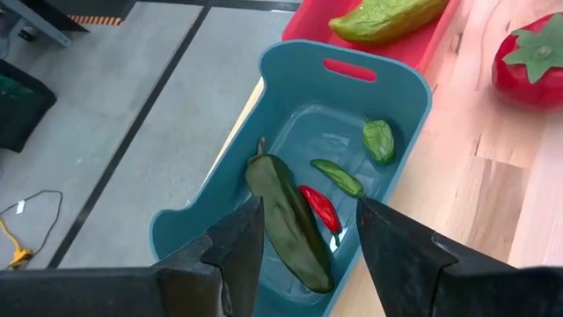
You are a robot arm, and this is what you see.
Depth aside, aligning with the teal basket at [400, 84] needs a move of 74 mm right and 38 mm up.
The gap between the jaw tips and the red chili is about 139 mm.
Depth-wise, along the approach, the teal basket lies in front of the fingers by 118 mm.
